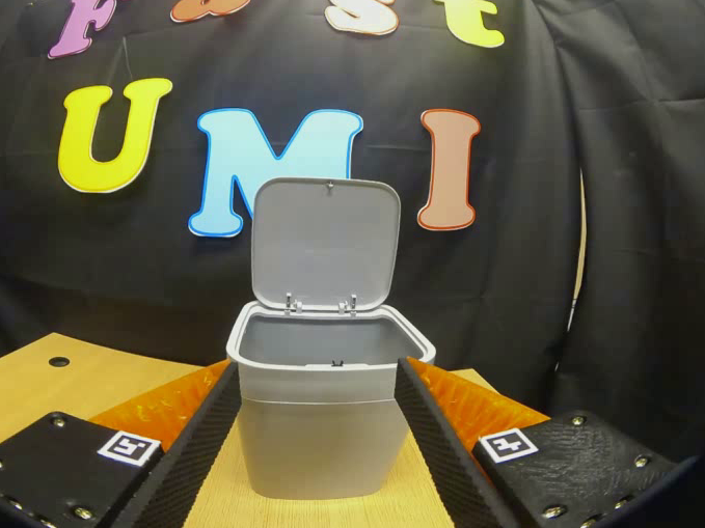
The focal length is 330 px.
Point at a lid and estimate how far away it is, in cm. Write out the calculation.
Position in the image: (325, 218)
Edge pixels: (253, 241), (396, 247)
Apparent size = sqrt((396 - 253)^2 + (247 - 241)^2) = 143 px
True size: about 19.2 cm
Depth = focal length * true size / apparent size = 330 * 19.2 / 143 = 44.3 cm
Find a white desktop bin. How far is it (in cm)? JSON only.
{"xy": [320, 340], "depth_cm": 44.8}
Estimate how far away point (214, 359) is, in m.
0.689
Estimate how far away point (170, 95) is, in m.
0.639
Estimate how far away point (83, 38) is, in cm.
60.5
